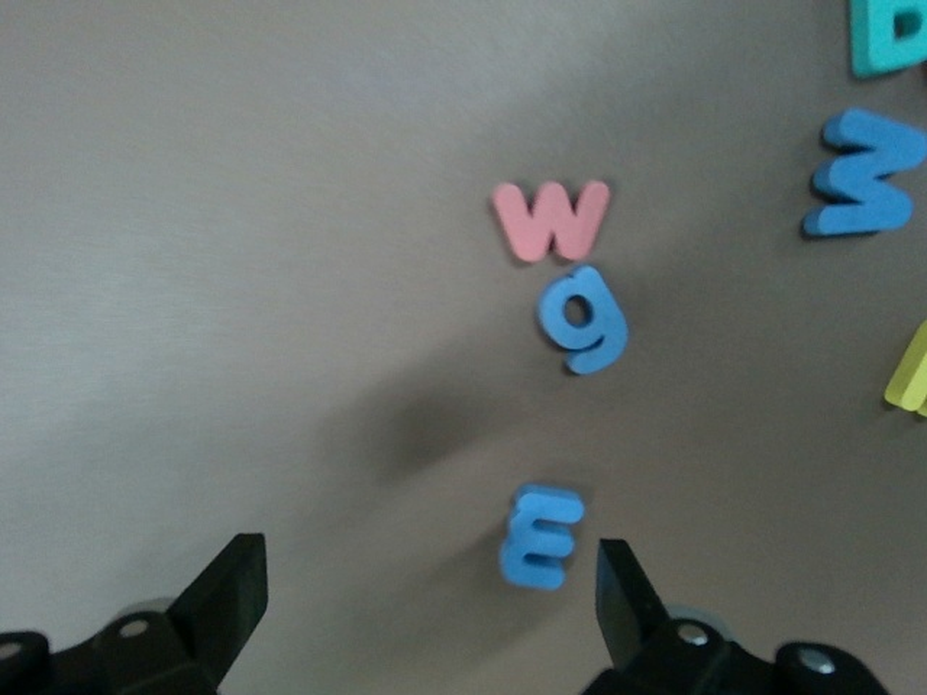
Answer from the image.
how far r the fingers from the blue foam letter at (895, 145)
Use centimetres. It's 19.3 centimetres.
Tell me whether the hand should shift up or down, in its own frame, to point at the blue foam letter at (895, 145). You'd move up.
